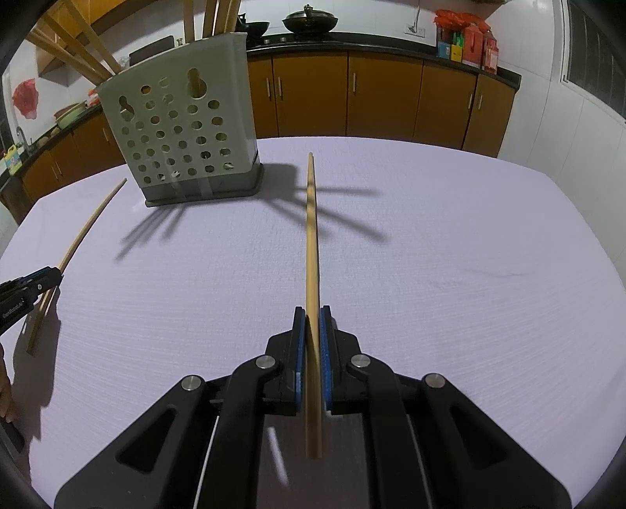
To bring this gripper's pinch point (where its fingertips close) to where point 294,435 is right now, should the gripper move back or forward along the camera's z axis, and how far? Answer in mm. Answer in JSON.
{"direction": "back", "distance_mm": 37}

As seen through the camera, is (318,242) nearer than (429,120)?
Yes

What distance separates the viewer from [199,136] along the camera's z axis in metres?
0.164

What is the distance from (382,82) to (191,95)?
1267mm

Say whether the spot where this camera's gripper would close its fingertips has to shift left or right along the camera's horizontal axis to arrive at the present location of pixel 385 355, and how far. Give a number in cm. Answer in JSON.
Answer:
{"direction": "right", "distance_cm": 3.8}

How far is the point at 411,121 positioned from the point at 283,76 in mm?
766

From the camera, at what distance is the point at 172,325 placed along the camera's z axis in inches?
5.09

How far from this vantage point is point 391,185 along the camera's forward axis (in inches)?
8.67

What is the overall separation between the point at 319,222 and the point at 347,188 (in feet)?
0.178

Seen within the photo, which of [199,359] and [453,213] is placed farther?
[453,213]

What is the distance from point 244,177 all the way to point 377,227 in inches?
4.87

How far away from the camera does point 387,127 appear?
3.990 feet

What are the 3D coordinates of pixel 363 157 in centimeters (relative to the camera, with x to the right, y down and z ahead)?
(5.8, -11.2, 25.8)

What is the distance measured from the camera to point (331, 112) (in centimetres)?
115.1

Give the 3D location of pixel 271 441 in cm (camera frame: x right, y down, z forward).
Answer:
(-2.0, 9.0, 8.9)

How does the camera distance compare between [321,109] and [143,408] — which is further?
[321,109]

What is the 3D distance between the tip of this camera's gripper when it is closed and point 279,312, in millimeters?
22

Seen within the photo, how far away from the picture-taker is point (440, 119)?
1.144 metres

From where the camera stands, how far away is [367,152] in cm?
26.6

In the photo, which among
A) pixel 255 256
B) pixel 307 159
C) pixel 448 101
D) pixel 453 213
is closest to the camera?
pixel 255 256

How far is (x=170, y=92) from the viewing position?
128 millimetres

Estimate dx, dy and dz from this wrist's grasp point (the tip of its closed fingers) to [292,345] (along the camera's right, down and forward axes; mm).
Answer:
(-9, -2, -42)

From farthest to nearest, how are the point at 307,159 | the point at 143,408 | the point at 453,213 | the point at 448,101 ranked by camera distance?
the point at 448,101
the point at 307,159
the point at 453,213
the point at 143,408

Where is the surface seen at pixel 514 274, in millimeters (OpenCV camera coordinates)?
(165, 16, 146)

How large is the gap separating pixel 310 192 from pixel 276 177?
50 millimetres

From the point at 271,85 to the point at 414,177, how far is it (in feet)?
3.793

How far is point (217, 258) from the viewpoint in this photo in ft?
0.539
